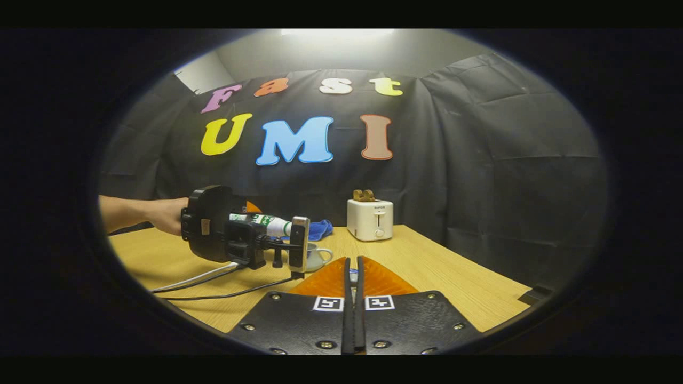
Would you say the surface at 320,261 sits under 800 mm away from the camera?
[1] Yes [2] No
[1]
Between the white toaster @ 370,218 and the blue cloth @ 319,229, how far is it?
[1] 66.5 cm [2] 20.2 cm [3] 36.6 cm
[2]
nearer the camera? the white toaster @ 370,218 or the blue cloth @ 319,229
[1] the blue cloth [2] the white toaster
[2]
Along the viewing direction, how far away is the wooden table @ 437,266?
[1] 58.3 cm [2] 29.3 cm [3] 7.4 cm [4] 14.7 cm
[2]
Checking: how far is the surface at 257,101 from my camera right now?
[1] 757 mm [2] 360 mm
[1]
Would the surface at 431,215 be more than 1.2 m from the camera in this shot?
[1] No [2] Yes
[1]
